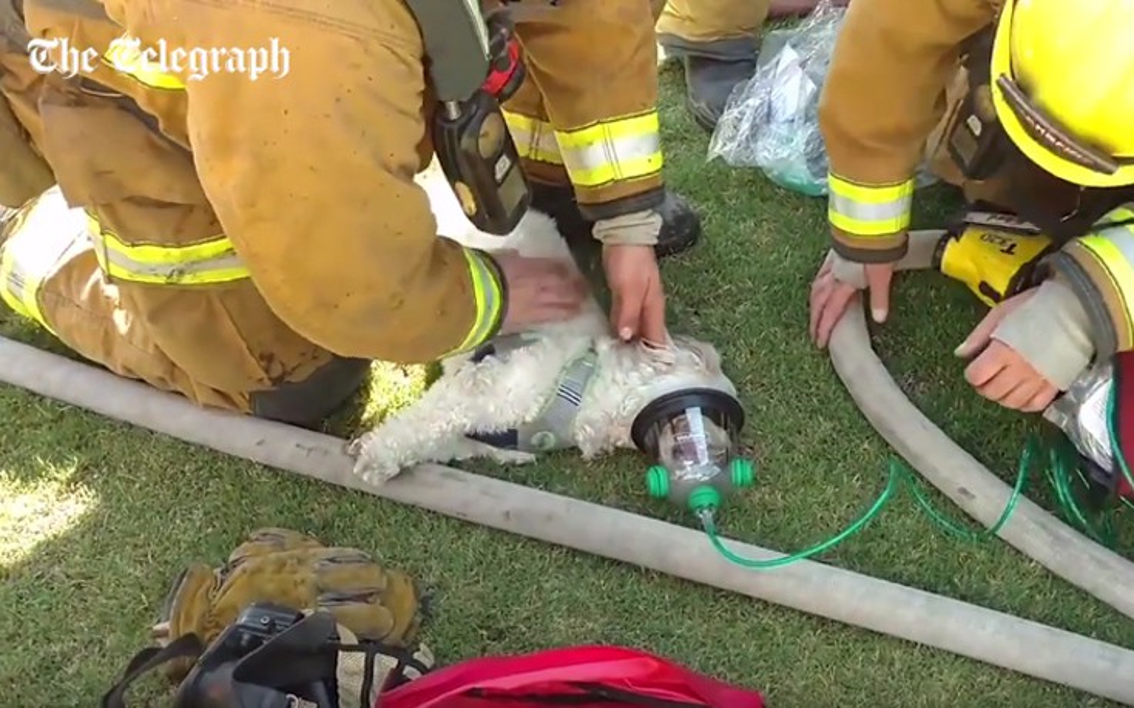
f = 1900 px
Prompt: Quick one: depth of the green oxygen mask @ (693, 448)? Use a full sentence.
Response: From where the picture was taken, the green oxygen mask @ (693, 448) is about 234 centimeters away.

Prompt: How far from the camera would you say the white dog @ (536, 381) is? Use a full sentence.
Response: The distance from the camera to the white dog @ (536, 381) is 238 centimeters.

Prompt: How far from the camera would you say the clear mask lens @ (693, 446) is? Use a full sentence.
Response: The camera sees the clear mask lens @ (693, 446) at a depth of 234 centimeters.

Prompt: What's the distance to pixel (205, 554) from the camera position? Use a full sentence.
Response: The distance from the camera to pixel (205, 554) comes out to 242 centimeters.

